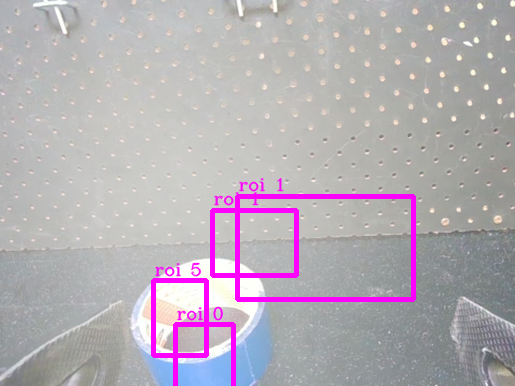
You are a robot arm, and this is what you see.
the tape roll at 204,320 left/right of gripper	left
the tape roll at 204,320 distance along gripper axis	14.0 cm
